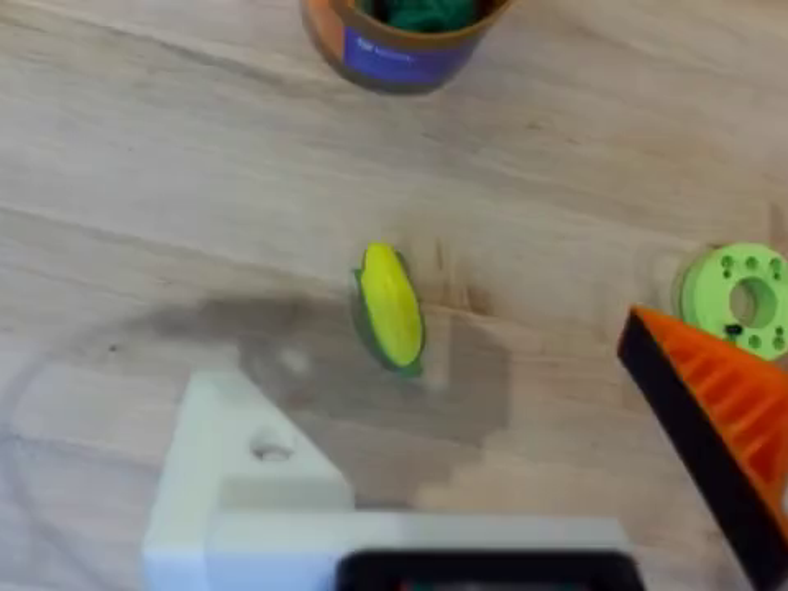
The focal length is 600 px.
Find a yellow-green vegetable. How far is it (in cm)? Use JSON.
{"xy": [389, 307], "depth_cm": 39.1}
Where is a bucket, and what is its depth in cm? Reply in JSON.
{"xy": [394, 33], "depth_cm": 33.8}
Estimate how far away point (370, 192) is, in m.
0.428
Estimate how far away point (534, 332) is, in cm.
43.4
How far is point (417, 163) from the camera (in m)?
0.434
